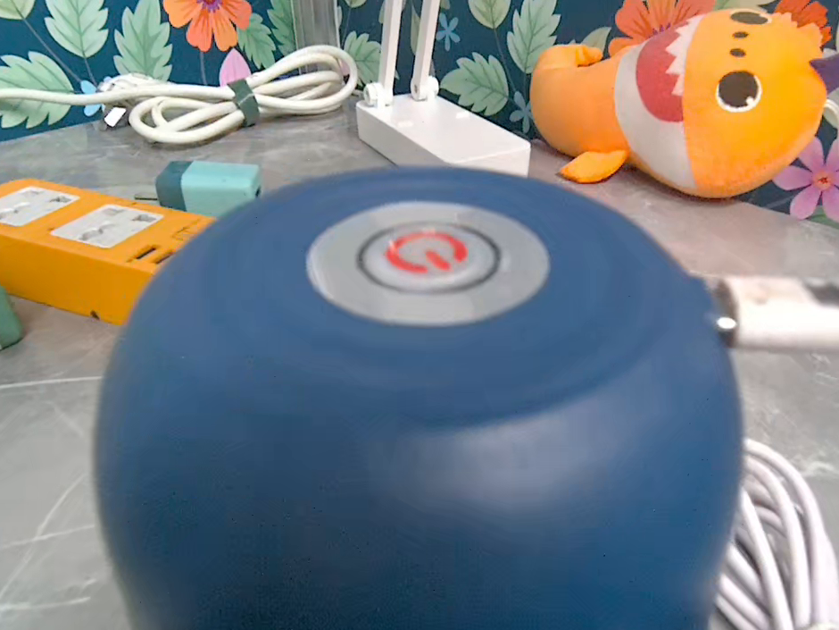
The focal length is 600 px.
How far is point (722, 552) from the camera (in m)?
0.072
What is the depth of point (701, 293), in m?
0.078
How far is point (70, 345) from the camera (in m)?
0.249
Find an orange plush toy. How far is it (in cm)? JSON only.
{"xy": [704, 96], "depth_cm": 35.0}
